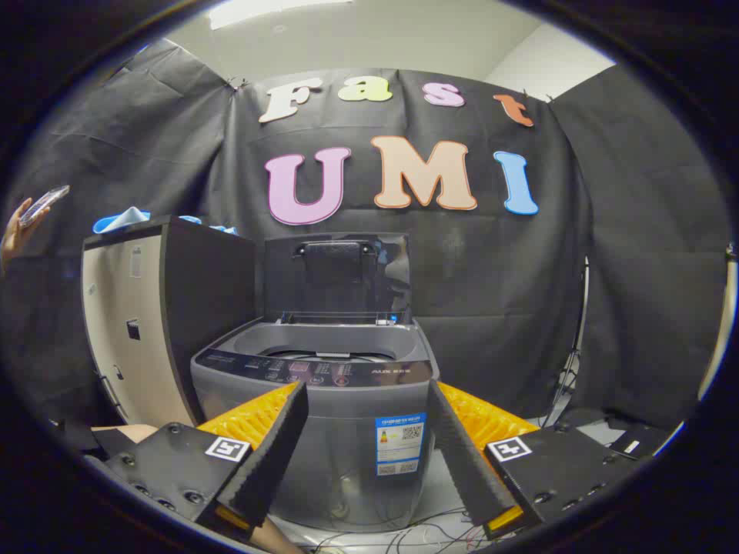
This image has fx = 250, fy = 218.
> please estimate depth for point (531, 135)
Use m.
0.732 meters
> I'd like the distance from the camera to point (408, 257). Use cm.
56.3 centimeters
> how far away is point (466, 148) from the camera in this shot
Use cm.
72.3 centimeters
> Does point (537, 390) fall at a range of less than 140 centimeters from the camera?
yes
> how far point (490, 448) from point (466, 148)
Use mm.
932 millimeters
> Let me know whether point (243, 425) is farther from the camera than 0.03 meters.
yes
